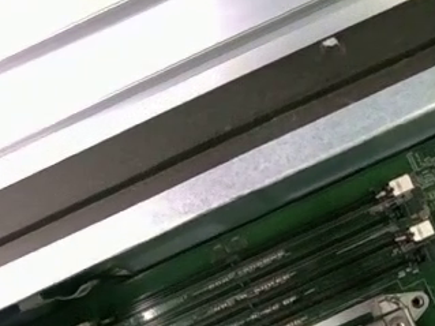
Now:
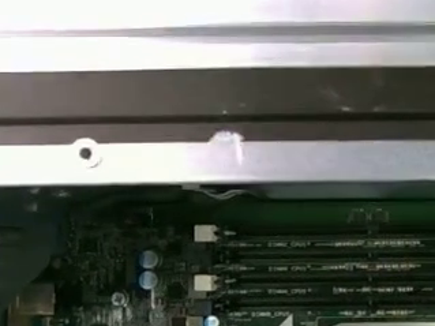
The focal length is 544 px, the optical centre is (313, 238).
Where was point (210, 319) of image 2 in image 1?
out of view
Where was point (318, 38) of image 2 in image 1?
[125, 104]
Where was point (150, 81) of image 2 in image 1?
moved
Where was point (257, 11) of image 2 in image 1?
[60, 104]
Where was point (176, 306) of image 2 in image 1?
out of view
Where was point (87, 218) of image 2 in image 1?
out of view
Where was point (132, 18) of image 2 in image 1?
out of view
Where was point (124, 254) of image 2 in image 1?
out of view
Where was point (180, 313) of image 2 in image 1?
out of view
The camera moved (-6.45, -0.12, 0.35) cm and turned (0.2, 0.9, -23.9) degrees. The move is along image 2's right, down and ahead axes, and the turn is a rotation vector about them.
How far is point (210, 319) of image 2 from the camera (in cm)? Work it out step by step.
In image 1: out of view, so can't triangulate
Estimated depth ~ 22.8 cm
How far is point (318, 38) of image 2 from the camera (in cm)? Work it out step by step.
In image 1: (125, 104)
Lens distortion: small
Corrected for the turn = (125, 104) rotated by (-0.2, -0.9, 23.9) degrees = (186, 39)
Disparity in x = 186 - 318 = -132 px
Pixels from centre = 186 - 313 = -127 px
Depth = (focal length * move right - pixels from centre * move ahead) / disparity = (544 * (-6.45) - (-127) * 0.35) / (-132) = (-3508.8 - (-44.45)) / (-132) = -3464.35 / (-132) = 26.2 cm
